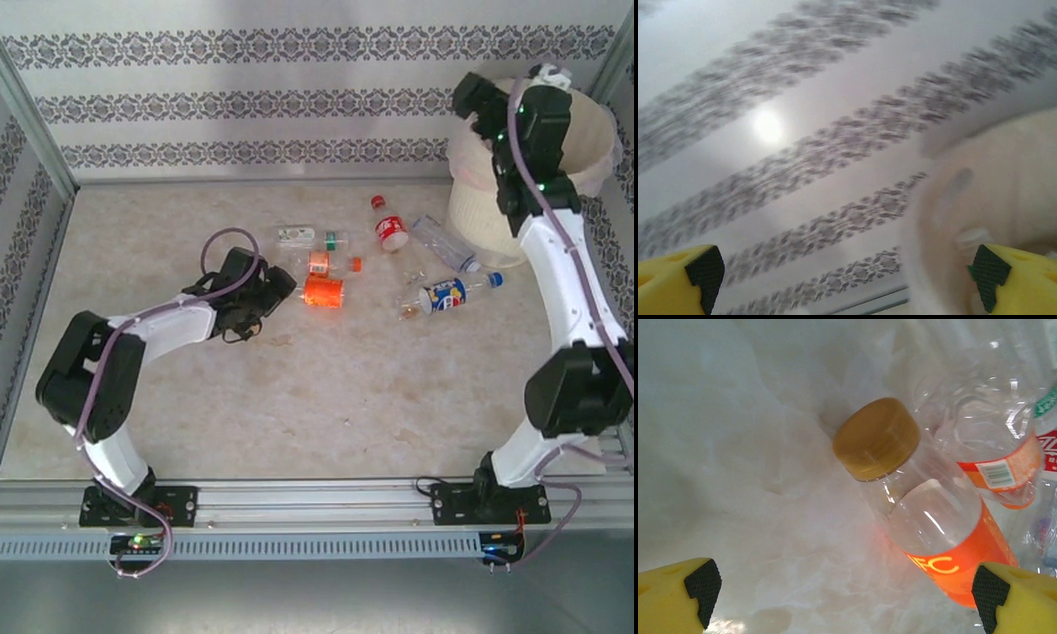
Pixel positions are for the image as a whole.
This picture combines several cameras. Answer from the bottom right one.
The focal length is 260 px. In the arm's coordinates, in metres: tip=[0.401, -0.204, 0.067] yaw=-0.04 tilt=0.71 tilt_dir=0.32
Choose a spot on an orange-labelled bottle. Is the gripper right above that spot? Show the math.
Orange-labelled bottle: pixel (933, 529)
Going straight down, the gripper lands at: (782, 527)
Offset right in the picture ≈ 0.060 m
Offset up in the picture ≈ -0.001 m
Picture right, in the arm's axes = (cos(yaw), sin(yaw)) = (cos(-0.04), sin(-0.04)) = (0.999, -0.040)
Picture up, in the arm's axes = (-sin(yaw), cos(yaw)) = (0.040, 0.999)
Move = offset right * picture right + offset up * picture up = 0.060 * (0.999, -0.040) + (-0.001) * (0.040, 0.999) = (0.060, -0.003) m
Goal = tip + move = (0.401, -0.204) + (0.060, -0.003) = (0.461, -0.207) m
Length of the move = sqrt(0.060^2 + (-0.003)^2) = 0.060 m
Lined up (within 0.02 m)? 0.060 >= 0.02, so no
